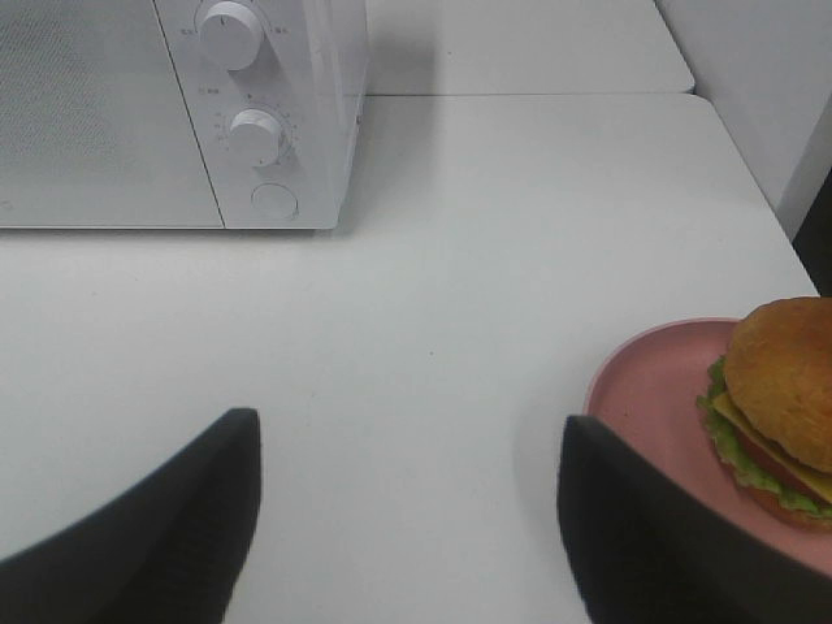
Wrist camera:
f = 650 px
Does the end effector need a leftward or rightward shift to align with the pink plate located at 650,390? right
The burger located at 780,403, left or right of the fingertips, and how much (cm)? 16.8 right
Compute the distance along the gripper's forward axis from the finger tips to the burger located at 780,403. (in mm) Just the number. 168
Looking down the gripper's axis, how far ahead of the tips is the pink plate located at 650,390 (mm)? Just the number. 265
